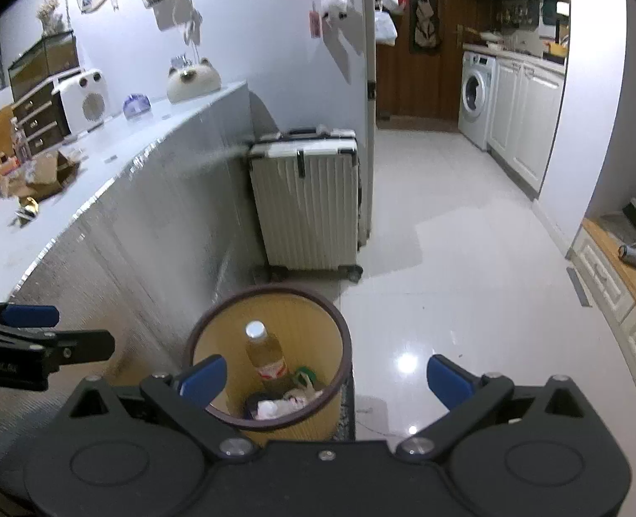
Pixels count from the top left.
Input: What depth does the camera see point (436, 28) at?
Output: 217.4cm
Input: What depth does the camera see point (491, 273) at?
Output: 117.4cm
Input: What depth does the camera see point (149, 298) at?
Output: 43.4cm
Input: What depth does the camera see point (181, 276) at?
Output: 54.1cm
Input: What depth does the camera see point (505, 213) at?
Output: 150.2cm
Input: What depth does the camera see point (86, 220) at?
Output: 30.0cm
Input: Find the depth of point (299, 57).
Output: 88.3cm
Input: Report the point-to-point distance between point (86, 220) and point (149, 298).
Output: 17.3cm
